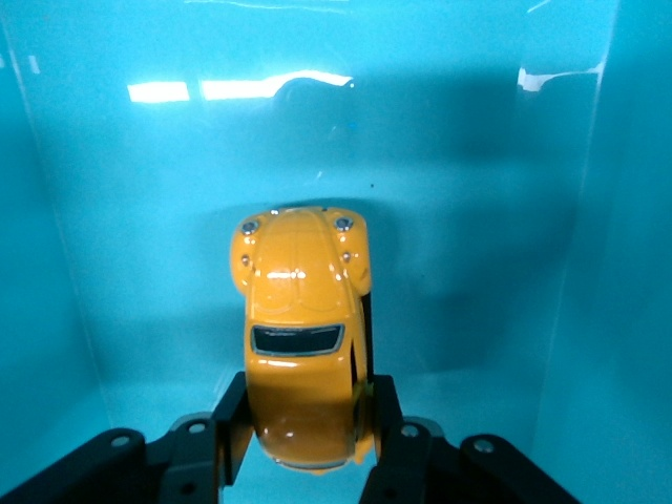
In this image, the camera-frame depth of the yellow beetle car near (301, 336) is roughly 5.1 inches.
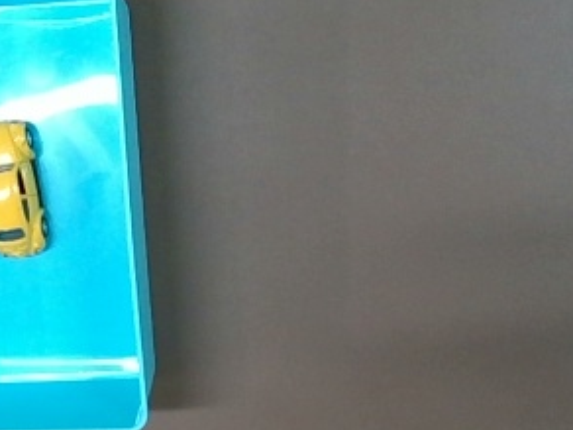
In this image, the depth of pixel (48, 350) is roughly 24.2 inches.
